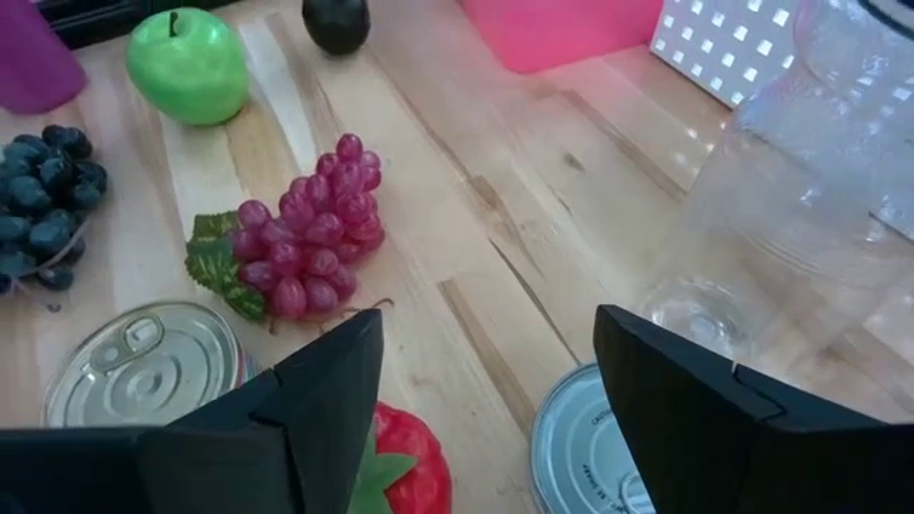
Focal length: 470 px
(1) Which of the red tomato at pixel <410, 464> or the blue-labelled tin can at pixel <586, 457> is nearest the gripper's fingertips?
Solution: the red tomato
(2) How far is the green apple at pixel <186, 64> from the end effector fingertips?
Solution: 0.327 meters
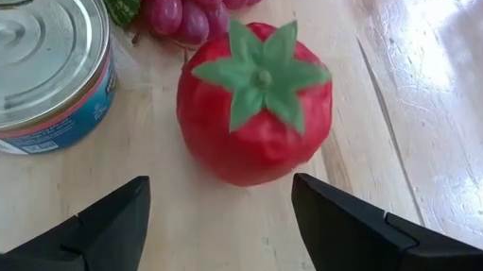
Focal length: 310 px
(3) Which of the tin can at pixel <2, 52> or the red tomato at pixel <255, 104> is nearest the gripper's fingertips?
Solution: the red tomato
